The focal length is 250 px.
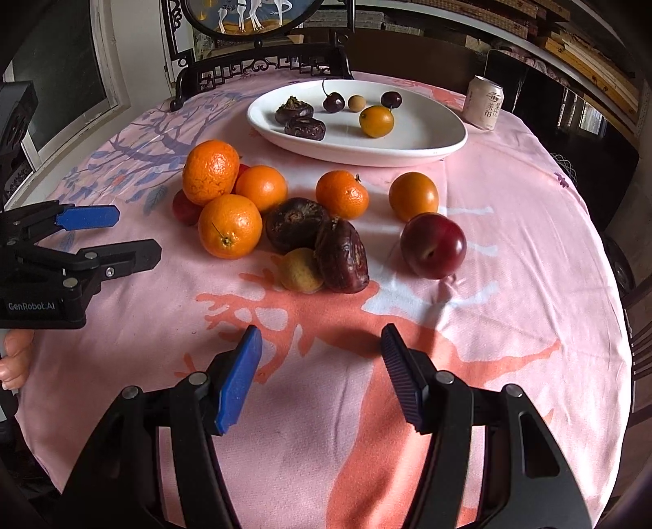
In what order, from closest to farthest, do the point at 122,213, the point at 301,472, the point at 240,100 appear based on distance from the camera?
the point at 301,472 → the point at 122,213 → the point at 240,100

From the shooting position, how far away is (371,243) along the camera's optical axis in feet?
0.543

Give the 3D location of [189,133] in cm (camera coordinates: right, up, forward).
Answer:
(-19.4, 19.3, 28.9)

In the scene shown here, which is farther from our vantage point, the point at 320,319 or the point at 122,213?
the point at 122,213

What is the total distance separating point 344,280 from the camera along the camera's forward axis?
123mm

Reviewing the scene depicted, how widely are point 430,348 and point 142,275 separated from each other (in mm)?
195

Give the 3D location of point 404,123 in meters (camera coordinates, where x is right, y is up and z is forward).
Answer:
(0.107, 0.188, 0.279)

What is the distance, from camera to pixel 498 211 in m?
0.186

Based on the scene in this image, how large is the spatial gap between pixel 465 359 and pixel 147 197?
299 mm

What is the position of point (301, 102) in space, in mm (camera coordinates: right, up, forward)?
(-24, 190, 245)

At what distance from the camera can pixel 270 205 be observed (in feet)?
0.540

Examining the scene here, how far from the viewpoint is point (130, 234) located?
0.573 feet

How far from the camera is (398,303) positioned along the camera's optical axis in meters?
0.140

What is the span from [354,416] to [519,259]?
17.0cm

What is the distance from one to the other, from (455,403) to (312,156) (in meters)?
0.202

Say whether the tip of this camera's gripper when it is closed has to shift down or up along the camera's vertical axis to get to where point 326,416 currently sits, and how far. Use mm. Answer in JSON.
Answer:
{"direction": "down", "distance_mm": 34}

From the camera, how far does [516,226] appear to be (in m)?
0.175

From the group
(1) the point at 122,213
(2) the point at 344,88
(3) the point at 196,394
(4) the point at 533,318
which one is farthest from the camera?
(2) the point at 344,88

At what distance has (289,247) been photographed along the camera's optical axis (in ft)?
0.489

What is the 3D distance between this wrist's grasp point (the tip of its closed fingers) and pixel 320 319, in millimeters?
9

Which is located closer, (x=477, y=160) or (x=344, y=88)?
(x=477, y=160)

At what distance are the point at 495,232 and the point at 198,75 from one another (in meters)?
0.628

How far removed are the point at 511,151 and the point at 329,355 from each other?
36.0cm

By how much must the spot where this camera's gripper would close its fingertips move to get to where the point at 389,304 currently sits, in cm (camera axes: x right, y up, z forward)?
(3.7, 1.4, 1.0)

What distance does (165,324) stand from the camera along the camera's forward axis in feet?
0.420

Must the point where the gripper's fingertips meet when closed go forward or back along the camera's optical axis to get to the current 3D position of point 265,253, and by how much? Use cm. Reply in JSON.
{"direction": "forward", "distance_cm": 3.1}

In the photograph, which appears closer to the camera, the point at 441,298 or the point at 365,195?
the point at 441,298
